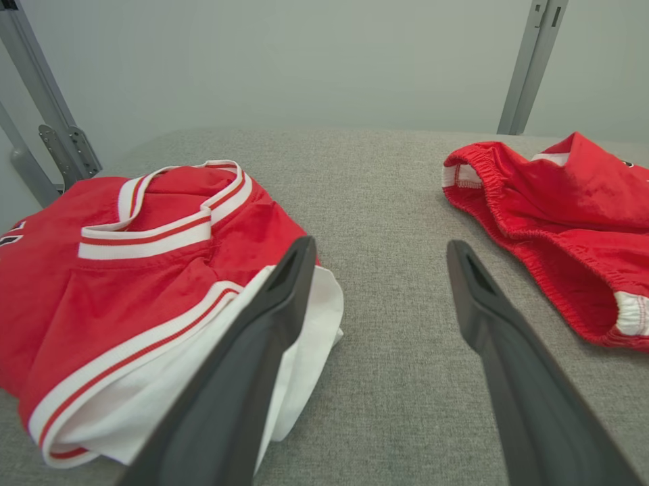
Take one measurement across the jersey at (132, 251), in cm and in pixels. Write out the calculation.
Real span ≈ 17.0 cm
Endpoints: (19, 401), (198, 166)
Span in pixels = sqrt((198 - 19)^2 + (401 - 166)^2) = 295 px
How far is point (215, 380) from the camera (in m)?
0.06
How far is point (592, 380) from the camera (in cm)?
17.9
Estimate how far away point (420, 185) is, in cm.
30.9
